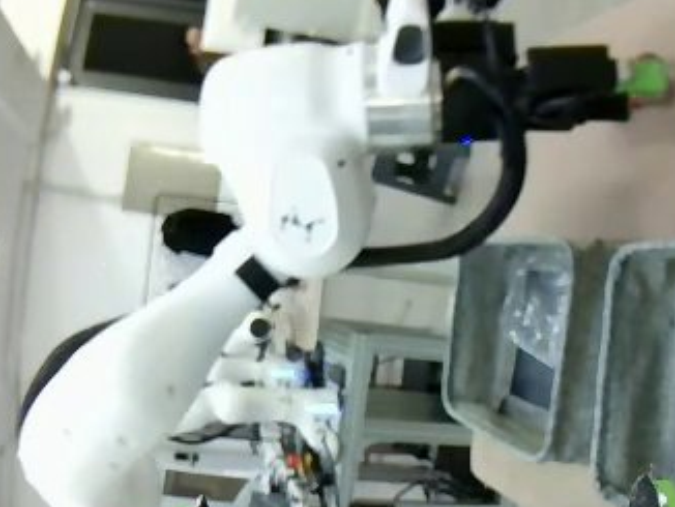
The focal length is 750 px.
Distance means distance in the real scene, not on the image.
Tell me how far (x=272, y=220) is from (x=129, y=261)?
206.96 inches

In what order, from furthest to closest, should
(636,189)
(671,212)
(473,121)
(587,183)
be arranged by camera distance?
(587,183)
(636,189)
(671,212)
(473,121)

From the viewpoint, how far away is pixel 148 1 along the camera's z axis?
560.9 cm

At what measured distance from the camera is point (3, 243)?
16.138 ft

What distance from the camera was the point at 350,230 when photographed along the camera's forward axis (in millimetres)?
577

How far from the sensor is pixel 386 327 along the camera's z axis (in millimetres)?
2662

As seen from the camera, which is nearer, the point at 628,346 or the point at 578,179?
the point at 628,346

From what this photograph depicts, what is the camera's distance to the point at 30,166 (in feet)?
17.803

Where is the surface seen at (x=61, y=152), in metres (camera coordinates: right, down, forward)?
(-2.109, -0.791, 5.520)

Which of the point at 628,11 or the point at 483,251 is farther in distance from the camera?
the point at 483,251

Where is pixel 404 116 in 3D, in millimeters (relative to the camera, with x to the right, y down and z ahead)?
(47, -99, 540)

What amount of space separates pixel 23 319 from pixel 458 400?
5176 millimetres

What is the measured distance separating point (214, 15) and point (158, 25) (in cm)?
69.9

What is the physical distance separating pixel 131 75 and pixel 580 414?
17.980 ft

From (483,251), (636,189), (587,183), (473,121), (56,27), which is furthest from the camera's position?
(56,27)

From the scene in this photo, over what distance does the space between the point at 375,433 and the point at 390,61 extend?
184.1cm

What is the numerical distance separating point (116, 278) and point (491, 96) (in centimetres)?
536.6

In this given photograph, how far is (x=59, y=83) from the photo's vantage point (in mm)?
5503

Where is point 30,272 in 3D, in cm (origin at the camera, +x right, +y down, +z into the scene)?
(-233.5, 11.0, 545.6)

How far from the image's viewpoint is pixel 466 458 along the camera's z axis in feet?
8.647

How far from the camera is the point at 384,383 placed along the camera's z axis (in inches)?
104.84

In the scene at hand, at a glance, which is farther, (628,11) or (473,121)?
(628,11)

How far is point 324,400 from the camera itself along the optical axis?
2.248 m
